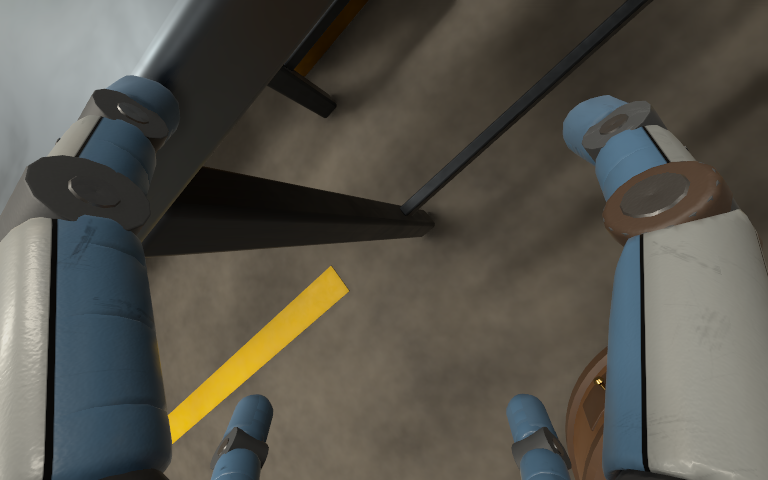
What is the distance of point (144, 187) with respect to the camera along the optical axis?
89mm

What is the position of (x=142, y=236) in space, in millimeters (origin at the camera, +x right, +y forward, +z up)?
(-132, 190, 2)

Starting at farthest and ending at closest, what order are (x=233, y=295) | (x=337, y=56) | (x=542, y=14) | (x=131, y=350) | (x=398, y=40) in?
(x=233, y=295) → (x=337, y=56) → (x=398, y=40) → (x=542, y=14) → (x=131, y=350)

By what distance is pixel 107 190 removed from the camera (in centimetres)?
7.4

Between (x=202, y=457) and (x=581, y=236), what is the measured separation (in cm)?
152.4

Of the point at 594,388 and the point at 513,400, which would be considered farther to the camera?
the point at 594,388

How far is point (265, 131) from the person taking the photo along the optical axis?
46.49 inches

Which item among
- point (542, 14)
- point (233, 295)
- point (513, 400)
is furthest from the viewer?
point (233, 295)

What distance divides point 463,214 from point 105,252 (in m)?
0.925

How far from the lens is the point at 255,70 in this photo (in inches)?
5.85

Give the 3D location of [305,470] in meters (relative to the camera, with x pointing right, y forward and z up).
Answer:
(-0.262, 1.160, -0.768)

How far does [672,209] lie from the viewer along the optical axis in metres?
0.069

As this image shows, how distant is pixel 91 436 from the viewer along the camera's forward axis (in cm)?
4.6

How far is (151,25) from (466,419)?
3.473ft

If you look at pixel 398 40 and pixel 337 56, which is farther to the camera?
pixel 337 56

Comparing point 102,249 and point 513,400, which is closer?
point 102,249

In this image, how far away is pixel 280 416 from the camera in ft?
3.909

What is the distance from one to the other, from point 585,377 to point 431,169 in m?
0.635

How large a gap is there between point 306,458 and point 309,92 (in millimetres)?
1148

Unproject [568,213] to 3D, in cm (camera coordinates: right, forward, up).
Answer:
(45.3, 85.4, 6.5)

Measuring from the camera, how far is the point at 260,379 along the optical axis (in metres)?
1.219

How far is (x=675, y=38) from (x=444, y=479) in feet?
4.061

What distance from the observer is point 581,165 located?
84.1cm
